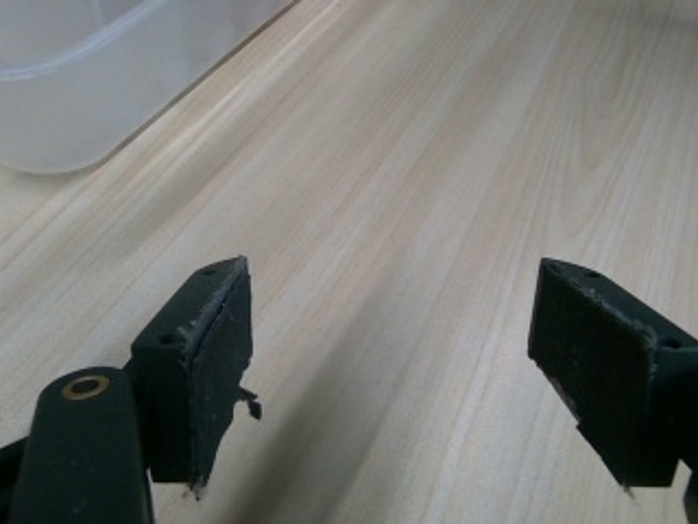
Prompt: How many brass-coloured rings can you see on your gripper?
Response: Just one

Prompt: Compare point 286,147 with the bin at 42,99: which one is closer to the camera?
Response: bin at 42,99

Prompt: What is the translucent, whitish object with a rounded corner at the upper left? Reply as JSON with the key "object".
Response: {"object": "plastic container"}

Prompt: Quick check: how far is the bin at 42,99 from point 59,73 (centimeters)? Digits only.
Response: 0.9

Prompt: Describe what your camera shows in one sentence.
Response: My two worn black gripper fingers are open above a pale wood-grain surface, with part of a translucent plastic container at the upper left.

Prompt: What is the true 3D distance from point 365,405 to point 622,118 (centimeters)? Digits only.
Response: 19.8

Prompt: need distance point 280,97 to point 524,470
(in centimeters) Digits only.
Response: 15.8

